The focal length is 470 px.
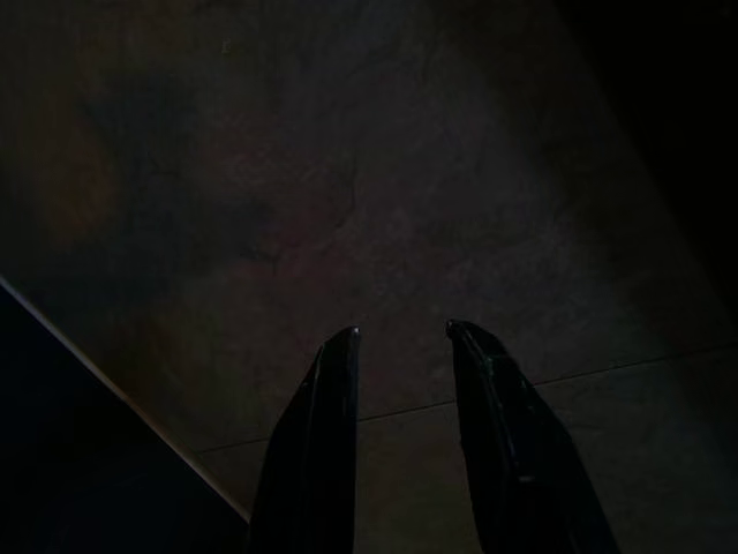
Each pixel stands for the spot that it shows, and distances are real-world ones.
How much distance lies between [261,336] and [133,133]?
16.0 cm

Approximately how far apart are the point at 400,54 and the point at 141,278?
0.847 ft

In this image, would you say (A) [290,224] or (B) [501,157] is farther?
(A) [290,224]

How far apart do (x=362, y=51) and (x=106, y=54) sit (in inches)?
6.28

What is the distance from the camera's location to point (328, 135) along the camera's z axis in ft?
0.833

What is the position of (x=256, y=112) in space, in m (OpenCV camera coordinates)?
(-0.063, -0.088, 0.261)

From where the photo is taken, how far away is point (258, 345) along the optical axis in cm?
35.0

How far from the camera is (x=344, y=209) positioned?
0.896 feet

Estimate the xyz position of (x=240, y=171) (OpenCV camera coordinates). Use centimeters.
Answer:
(-7.8, -6.0, 28.2)

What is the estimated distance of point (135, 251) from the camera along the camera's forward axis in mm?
345

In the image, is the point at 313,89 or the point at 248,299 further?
the point at 248,299

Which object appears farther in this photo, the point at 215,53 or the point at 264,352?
the point at 264,352

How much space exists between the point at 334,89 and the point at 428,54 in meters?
0.051

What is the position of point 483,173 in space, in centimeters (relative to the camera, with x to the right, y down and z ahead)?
(5.7, -4.9, 23.5)

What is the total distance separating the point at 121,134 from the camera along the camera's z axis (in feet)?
0.975

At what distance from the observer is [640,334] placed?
243 millimetres

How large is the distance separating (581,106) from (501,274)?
0.094 m

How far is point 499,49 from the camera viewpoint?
207mm

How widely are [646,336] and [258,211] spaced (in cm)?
23.0

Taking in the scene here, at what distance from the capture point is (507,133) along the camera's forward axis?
221 mm

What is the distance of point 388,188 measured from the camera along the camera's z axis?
0.258 meters
